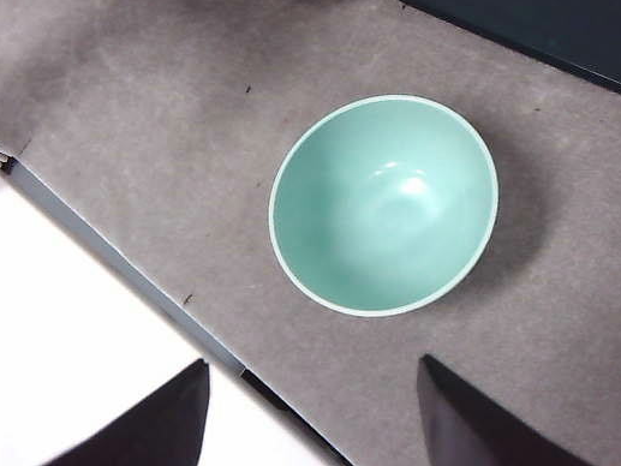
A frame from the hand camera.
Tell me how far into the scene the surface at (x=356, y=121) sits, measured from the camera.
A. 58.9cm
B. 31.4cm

B.

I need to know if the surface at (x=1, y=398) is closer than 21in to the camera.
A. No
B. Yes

B.

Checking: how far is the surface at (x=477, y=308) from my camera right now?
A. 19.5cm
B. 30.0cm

B.

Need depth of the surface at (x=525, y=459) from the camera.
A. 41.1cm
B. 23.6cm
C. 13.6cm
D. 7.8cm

D.

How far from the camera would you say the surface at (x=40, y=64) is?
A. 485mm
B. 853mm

A.

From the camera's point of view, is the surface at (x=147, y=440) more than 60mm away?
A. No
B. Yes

B.

